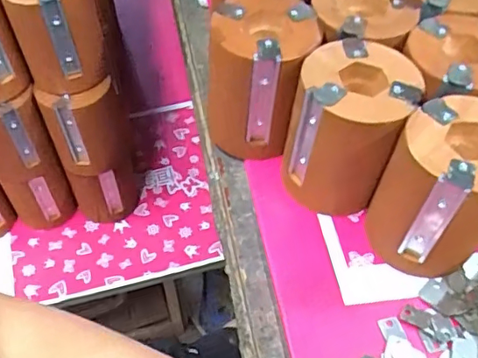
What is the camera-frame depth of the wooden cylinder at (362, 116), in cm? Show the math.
Edges: (383, 45), (301, 204)
True size parallel to the image plane ≈ 13.2 cm
Apparent size = sqrt((383 - 301)^2 + (204 - 45)^2) = 179 px
Focal length ≈ 540 px
Depth = focal length * true size / apparent size = 540 * 13.2 / 179 = 39.8 cm
